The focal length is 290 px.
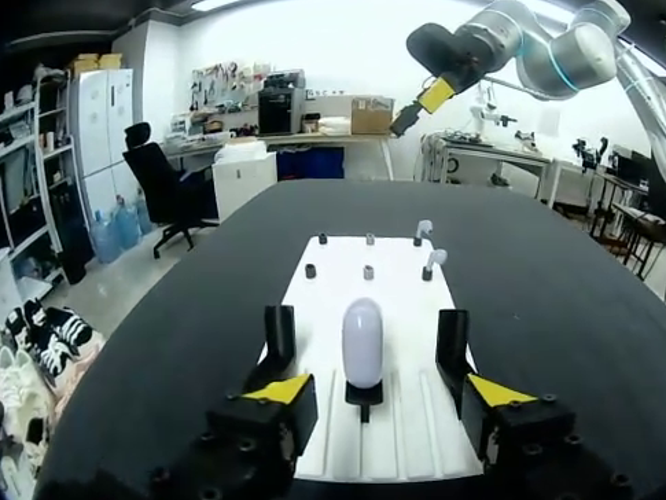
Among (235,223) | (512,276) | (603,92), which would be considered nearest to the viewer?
(512,276)

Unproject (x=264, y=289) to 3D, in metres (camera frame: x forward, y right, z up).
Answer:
(0.302, -0.074, -0.040)

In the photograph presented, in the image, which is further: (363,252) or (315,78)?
(315,78)

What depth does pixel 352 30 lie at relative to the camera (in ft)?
7.991

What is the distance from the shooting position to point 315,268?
0.298 metres

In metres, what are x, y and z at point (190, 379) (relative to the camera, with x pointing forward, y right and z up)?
(0.194, -0.119, -0.097)

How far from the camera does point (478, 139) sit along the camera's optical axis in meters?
2.067

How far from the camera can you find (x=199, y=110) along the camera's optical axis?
3055mm

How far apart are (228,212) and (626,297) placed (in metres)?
2.435

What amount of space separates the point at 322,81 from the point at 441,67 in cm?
289.0

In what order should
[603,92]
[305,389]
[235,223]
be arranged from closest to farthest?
[305,389], [235,223], [603,92]

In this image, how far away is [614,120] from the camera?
6.554 ft

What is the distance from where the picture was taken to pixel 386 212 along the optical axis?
0.495 metres

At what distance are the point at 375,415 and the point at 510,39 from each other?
50.4 cm

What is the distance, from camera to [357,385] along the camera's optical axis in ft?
0.480

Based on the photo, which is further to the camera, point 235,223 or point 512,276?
point 235,223

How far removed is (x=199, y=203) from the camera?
2.404 m

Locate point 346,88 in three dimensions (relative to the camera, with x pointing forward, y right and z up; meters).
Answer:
(2.709, 0.067, 1.688)

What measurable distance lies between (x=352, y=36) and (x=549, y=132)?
226.0cm

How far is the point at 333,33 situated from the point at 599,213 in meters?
3.327

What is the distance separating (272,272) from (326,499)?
0.249 m

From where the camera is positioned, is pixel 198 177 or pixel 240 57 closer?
pixel 198 177

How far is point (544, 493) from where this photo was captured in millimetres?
32
